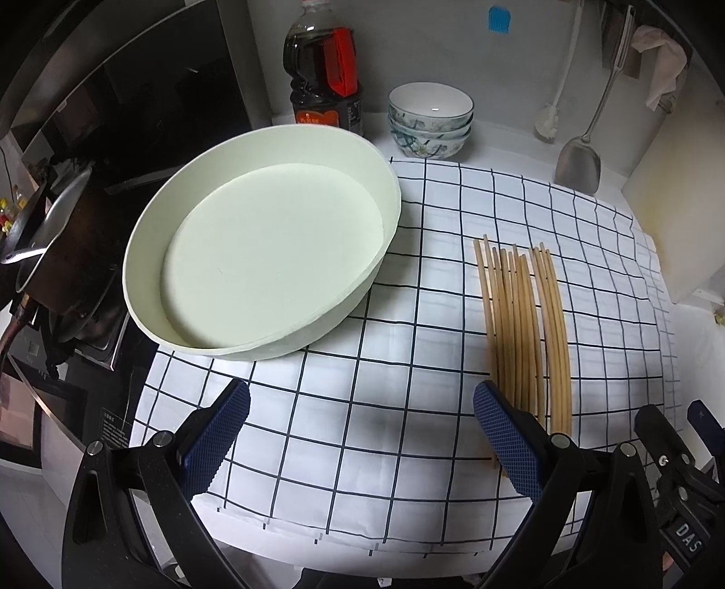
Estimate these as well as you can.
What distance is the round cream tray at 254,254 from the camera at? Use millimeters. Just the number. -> 273
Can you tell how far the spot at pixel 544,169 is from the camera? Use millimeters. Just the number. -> 382
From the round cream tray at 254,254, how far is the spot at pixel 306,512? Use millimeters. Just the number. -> 252
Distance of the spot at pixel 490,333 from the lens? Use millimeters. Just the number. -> 250
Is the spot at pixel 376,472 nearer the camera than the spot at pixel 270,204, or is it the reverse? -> spot at pixel 376,472
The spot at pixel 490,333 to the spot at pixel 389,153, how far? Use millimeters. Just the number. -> 301
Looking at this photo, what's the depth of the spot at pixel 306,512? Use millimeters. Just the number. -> 179
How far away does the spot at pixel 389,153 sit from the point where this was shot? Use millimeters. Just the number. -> 381
